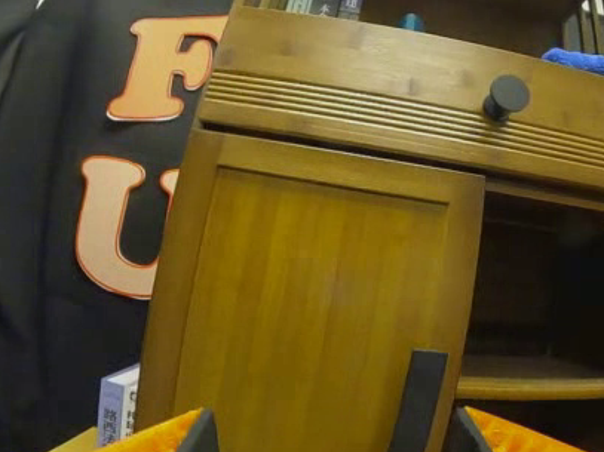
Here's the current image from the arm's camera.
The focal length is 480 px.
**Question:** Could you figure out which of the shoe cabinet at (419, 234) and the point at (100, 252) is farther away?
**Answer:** The point at (100, 252).

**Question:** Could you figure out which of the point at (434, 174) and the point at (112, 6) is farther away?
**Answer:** The point at (112, 6).

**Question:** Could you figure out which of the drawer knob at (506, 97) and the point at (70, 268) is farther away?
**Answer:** The point at (70, 268).

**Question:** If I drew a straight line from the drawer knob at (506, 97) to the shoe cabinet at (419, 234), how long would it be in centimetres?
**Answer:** Approximately 16.6 centimeters.

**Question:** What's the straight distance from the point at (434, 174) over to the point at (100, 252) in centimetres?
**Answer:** Approximately 77.4 centimeters.

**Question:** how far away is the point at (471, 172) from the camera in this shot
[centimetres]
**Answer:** Approximately 43.0 centimeters.

